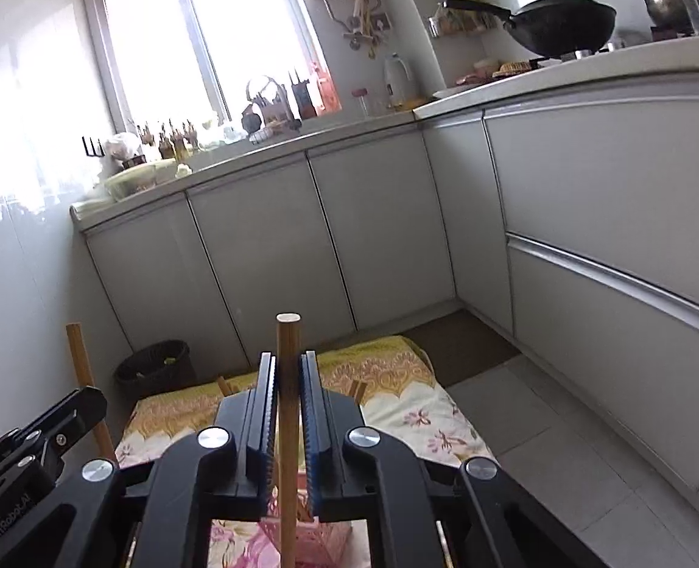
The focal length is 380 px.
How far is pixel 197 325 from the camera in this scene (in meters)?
1.20

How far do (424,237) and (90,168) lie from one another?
1.32 metres

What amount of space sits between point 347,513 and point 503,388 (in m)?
1.05

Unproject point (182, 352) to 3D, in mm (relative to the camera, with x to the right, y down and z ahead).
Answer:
(-488, 207, 1024)

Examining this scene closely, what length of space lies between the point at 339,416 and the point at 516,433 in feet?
2.96

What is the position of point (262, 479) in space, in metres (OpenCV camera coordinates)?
(-0.017, 0.042, 0.071)

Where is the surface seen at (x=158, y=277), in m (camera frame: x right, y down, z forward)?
(-0.626, -0.020, 1.126)

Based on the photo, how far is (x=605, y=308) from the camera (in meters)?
0.62

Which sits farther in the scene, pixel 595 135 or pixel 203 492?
pixel 595 135

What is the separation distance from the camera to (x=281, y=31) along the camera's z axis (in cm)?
155.4

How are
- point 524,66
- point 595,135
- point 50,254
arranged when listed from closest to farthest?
point 595,135 → point 50,254 → point 524,66

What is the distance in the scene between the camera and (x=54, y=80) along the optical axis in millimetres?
942

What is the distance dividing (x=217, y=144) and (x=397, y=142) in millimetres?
892

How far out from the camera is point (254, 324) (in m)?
1.25

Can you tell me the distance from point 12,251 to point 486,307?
1380 millimetres

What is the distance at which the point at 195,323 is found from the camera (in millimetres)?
1200

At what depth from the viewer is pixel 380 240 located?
1266mm

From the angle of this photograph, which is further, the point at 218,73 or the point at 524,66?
the point at 218,73

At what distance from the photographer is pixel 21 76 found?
0.71m

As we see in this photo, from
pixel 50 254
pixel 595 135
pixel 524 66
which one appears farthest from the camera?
pixel 524 66

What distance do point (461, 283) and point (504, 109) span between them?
0.71 metres

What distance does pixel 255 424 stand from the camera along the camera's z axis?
3.42 inches

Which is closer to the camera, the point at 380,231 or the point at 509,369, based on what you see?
the point at 509,369
